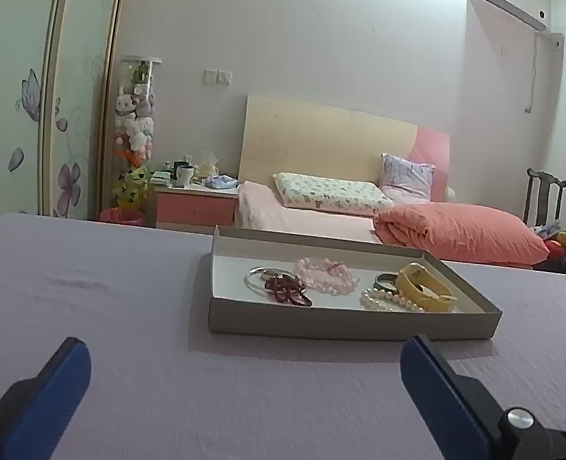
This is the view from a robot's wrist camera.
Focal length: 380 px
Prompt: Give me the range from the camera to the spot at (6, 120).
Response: Estimated at 993 millimeters.

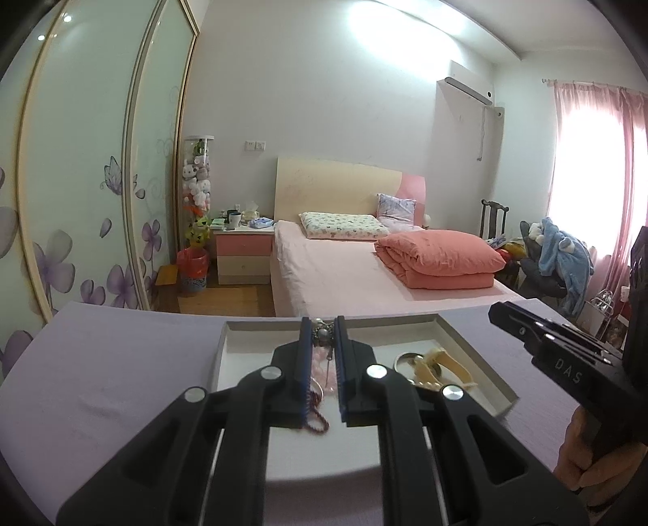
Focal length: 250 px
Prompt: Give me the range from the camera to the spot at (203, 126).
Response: Estimated at 1679 millimeters.

